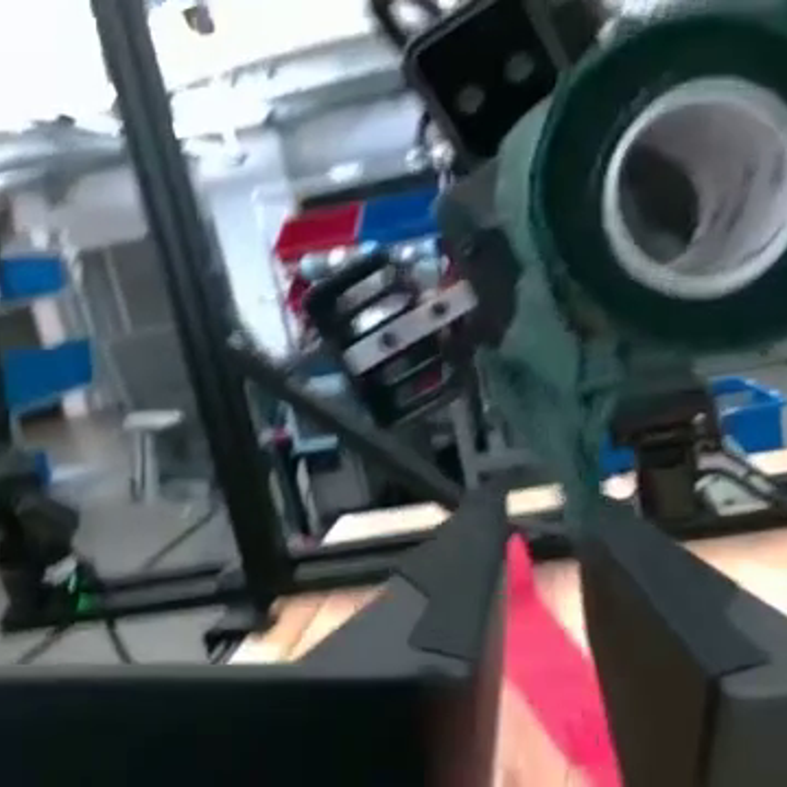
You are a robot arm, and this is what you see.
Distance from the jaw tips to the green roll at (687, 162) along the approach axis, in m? 0.019m
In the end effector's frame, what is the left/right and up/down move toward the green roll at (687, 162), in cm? right: 2.1cm; up: 5.1cm
